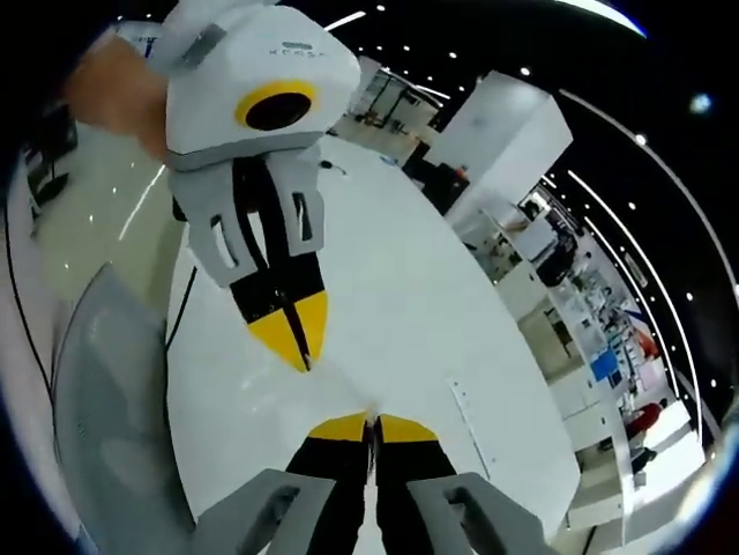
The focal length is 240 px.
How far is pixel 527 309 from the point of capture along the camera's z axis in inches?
83.02

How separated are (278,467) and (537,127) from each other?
10.851 ft

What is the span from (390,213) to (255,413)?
2.885ft

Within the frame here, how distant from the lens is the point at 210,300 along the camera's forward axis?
37.7 cm

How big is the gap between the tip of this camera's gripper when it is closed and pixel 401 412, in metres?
0.353

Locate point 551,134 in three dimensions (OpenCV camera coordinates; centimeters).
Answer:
(218.4, -196.3, 183.7)

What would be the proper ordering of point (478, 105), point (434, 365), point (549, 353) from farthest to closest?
point (549, 353)
point (478, 105)
point (434, 365)

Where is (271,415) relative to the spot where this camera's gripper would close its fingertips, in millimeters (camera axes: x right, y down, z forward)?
(-162, 126, 193)

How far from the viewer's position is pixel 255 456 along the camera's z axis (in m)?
0.268

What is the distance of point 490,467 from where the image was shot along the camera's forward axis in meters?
0.431

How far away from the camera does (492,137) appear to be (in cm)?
211.7

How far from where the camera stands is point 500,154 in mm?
2064

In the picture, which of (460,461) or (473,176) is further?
(473,176)

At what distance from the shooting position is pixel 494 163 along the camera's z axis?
2143 millimetres

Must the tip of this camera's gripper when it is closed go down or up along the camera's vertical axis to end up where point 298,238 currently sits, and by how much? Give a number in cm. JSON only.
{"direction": "up", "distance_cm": 8.6}

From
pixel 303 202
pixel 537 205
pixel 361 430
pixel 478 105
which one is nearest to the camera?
pixel 361 430

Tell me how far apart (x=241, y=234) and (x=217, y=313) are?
1.135 ft

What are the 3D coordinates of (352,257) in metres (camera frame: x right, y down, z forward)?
(-0.049, -0.108, 0.657)

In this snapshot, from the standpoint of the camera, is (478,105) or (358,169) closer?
(358,169)

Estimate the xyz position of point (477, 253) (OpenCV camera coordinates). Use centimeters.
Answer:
(150.3, -60.8, 317.8)

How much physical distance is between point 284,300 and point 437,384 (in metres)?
0.489

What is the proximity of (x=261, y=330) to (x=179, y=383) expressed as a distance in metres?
0.297

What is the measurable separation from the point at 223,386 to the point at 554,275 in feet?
8.615

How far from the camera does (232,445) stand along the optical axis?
0.259 metres

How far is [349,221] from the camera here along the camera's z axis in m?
0.767

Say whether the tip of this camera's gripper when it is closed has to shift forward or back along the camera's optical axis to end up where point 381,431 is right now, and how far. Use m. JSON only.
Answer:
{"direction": "back", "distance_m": 0.039}

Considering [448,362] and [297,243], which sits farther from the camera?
[448,362]
